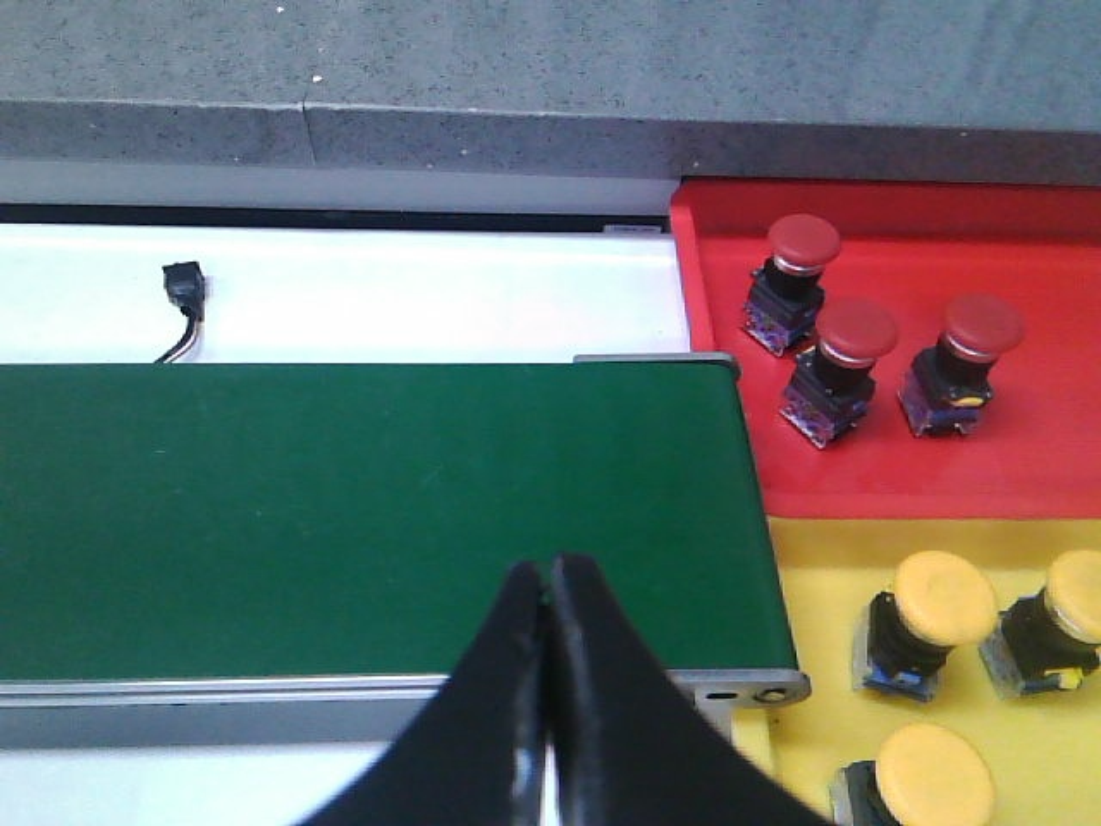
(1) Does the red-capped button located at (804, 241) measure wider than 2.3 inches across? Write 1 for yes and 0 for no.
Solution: 0
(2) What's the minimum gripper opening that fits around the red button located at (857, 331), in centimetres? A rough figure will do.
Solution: around 4 centimetres
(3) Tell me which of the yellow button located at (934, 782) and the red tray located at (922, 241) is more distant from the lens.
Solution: the red tray
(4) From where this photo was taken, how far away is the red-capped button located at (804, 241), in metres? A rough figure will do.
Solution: around 0.44 metres
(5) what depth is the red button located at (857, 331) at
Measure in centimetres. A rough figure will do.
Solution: around 40 centimetres
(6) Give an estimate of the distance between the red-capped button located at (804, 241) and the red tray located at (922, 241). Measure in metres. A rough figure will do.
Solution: around 0.16 metres
